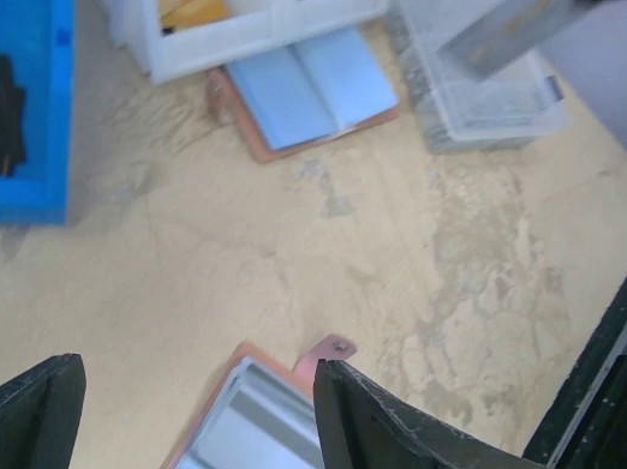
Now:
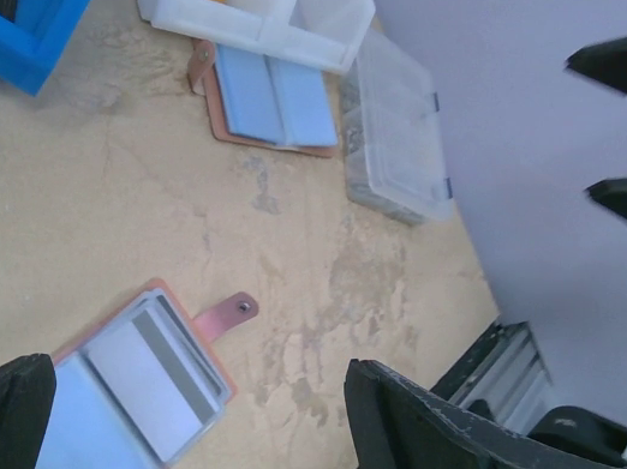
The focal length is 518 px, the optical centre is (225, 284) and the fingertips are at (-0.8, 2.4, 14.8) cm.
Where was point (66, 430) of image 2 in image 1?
out of view
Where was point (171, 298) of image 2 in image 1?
[263, 360]
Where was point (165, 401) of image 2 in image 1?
out of view
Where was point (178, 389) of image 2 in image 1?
[296, 455]
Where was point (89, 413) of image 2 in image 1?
out of view
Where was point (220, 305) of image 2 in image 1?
[315, 348]
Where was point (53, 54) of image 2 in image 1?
[59, 186]
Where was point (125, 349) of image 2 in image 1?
[232, 435]
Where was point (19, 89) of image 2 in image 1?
[48, 224]
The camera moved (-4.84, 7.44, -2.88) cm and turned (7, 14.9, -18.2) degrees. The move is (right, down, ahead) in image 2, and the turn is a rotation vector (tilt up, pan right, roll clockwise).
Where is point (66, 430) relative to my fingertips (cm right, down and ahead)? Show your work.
Match in image 1: out of view, so can't triangulate
Depth ≈ 29.5 cm
Right of the camera = (x - centre x) * depth / focal length = (66 - 225) * 29.5 / 518 = -9.1 cm
Down from the camera = (y - centre y) * depth / focal length = (430 - 284) * 29.5 / 518 = 8.3 cm
Offset = (right, down, depth) - fingertips = (-9.1, 8.3, 29.5) - (-0.8, 2.4, 14.8) = (-8.3, 5.9, 14.7) cm
Would closing now pinch that exact spot? no
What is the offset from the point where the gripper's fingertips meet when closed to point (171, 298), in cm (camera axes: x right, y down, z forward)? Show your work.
Match in image 1: (263, 360)
Lens distortion: small
Corrected for the turn = (263, 360) rotated by (-7, -14.9, 18.2) degrees = (91, 414)
Disparity in y = 414 - 298 = 116 px
Pixels from centre = 414 - 284 = 130 px
Depth = (focal length * move down - pixels from centre * move ahead) / disparity = (518 * 7.44 - 130 * (-2.88)) / 116 = (3853.92 - (-374.4)) / 116 = 4228.32 / 116 = 36.5 cm
Right of the camera = (x - centre x) * depth / focal length = (171 - 225) * 36.5 / 518 = -3.8 cm
Down from the camera = (y - centre y) * depth / focal length = (298 - 284) * 36.5 / 518 = 1.0 cm
Offset = (right, down, depth) - fingertips = (-3.8, 1.0, 36.5) - (-0.8, 2.4, 14.8) = (-3.0, -1.4, 21.7) cm
Would closing now pinch that exact spot? no
